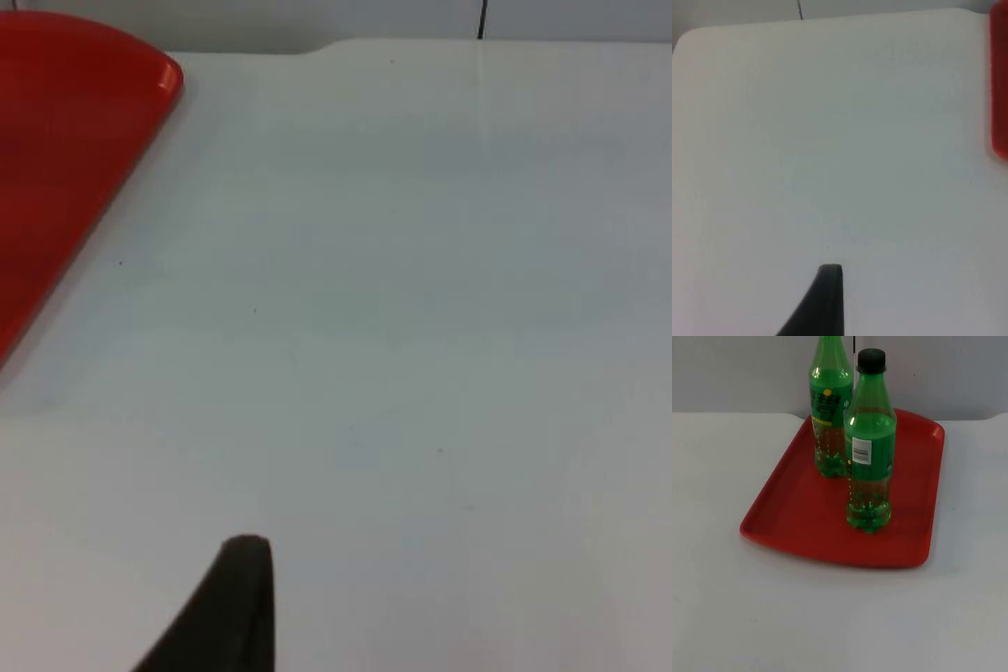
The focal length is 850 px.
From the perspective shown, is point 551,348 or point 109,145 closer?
point 551,348

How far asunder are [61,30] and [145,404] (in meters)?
0.371

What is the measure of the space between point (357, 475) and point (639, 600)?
0.147 meters

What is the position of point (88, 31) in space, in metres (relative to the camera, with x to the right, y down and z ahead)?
(-0.197, -0.243, 0.687)

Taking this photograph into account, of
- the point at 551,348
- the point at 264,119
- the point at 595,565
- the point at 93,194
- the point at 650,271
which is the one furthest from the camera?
the point at 264,119

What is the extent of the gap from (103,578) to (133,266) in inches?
8.63

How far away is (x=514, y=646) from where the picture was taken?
390 mm

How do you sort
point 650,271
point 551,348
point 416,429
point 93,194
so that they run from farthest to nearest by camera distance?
point 93,194 → point 650,271 → point 551,348 → point 416,429

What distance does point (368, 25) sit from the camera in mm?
731

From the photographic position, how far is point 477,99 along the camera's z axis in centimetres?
67.8

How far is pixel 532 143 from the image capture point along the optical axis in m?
0.640

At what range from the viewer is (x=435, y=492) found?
442 millimetres

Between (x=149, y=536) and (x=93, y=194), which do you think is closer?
(x=149, y=536)

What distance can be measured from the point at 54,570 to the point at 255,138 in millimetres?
361

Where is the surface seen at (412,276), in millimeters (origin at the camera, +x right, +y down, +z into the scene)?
(49, -38, 548)

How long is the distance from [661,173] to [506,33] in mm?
201

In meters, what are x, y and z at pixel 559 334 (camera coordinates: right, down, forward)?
(0.133, -0.001, 0.515)

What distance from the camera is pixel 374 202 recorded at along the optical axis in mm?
596

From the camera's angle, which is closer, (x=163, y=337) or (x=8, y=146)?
(x=163, y=337)

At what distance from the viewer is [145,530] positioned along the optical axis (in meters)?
0.428

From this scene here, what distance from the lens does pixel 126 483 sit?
44.5 cm

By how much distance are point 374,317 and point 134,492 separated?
179 millimetres

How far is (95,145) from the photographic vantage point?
24.95 inches
